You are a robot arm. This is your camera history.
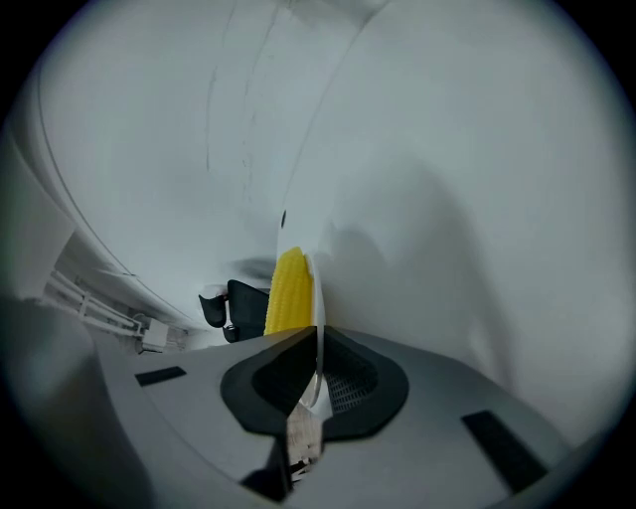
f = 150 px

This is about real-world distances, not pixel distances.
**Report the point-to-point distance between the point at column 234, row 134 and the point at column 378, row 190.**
510 millimetres.

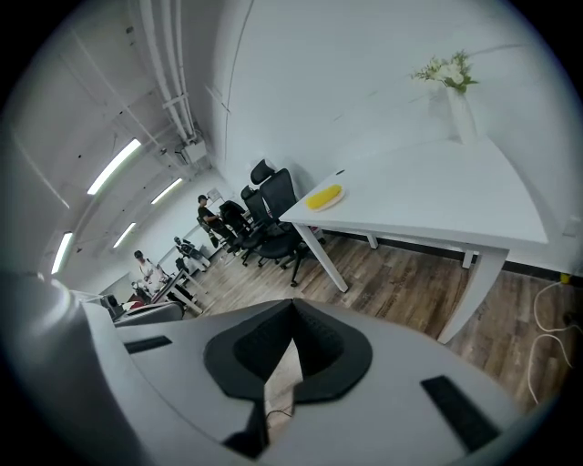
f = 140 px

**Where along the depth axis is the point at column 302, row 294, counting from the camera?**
1269 millimetres.

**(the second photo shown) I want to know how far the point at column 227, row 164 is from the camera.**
3290 millimetres.

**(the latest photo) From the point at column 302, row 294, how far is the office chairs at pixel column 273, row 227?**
780 millimetres.

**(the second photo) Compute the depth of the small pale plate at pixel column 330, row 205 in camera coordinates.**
500 millimetres.

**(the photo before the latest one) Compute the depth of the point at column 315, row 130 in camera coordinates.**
300 millimetres.

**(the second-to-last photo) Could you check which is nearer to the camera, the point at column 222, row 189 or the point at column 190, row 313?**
The point at column 222, row 189.

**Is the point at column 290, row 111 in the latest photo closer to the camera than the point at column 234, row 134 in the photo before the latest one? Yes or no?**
No.

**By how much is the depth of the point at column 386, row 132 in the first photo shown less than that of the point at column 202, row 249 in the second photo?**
4723 millimetres.

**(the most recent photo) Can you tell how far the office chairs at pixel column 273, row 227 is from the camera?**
1528 millimetres.

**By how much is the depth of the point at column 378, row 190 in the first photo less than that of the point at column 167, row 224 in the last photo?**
3997 millimetres.

